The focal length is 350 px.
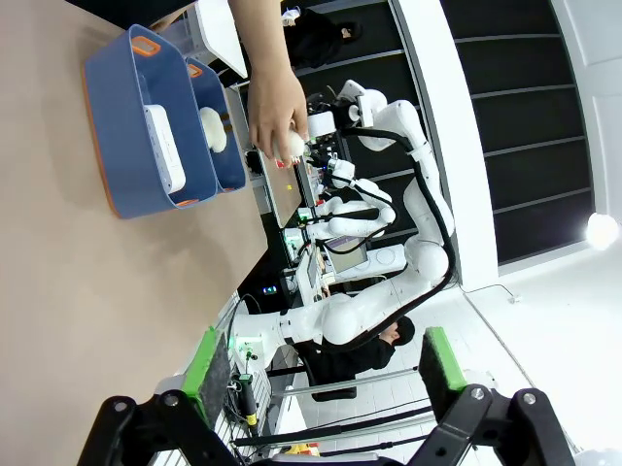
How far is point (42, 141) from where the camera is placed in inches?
12.15

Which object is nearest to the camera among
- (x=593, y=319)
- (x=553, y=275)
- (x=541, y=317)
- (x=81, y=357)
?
(x=81, y=357)

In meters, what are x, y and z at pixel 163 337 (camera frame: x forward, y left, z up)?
(0.482, 0.220, -0.148)

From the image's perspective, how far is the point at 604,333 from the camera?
2.462 metres

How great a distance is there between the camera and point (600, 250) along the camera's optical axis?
379.6cm

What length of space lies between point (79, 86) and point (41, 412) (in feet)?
1.335

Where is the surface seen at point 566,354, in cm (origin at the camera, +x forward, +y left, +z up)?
(249.0, -233.1, -106.5)

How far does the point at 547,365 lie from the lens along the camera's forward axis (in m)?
2.490

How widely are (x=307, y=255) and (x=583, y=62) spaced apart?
418.8cm

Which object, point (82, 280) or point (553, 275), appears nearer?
point (82, 280)

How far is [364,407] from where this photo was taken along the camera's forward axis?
2781mm

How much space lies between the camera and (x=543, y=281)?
375.6 cm

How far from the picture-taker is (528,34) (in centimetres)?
332.9

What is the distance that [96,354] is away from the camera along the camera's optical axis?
336 millimetres

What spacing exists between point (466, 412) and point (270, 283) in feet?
8.754

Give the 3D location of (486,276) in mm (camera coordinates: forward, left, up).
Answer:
(4308, -2353, -509)

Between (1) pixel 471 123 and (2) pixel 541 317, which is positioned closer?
(2) pixel 541 317

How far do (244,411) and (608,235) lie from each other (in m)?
3.133

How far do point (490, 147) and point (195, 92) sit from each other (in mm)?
4079

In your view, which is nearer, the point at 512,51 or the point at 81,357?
the point at 81,357

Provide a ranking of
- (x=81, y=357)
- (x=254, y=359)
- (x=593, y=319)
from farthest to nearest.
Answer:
(x=593, y=319) > (x=254, y=359) > (x=81, y=357)

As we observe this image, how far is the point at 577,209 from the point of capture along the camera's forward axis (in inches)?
153.05

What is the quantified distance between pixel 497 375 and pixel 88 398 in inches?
125.77
